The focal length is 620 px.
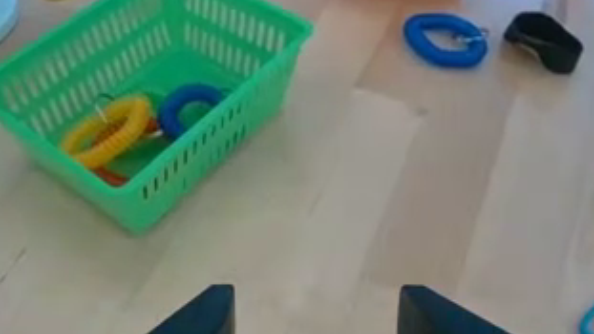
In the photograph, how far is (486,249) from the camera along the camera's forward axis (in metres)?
0.326

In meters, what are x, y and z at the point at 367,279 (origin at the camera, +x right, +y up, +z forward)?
(0.035, -0.057, 0.309)

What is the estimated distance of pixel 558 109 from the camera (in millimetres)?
397

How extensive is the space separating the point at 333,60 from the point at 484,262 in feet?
0.556

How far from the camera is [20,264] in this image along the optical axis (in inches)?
11.90

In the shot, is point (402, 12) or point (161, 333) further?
point (402, 12)

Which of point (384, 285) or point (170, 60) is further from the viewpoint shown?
point (170, 60)

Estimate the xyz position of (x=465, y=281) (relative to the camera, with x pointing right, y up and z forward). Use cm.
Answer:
(8.4, -5.8, 31.3)

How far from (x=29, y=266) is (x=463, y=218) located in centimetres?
22.8

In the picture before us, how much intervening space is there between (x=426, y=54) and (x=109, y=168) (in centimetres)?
21.8

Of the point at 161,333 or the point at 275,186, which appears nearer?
the point at 161,333

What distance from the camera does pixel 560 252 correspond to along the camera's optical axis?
12.86 inches

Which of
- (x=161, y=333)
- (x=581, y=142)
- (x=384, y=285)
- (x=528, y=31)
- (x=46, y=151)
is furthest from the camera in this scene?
(x=528, y=31)

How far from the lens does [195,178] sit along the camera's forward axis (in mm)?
332

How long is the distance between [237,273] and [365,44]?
197 mm

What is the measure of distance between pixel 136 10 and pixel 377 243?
0.199m

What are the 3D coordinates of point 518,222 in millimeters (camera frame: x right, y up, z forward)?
(118, -30, 338)

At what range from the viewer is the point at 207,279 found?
304 mm

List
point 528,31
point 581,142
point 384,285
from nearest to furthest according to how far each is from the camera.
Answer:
1. point 384,285
2. point 581,142
3. point 528,31

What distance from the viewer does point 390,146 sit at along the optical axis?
370 mm

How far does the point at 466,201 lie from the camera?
0.346 m

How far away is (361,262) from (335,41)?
0.176 m

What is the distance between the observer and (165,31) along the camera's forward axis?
39.9 cm
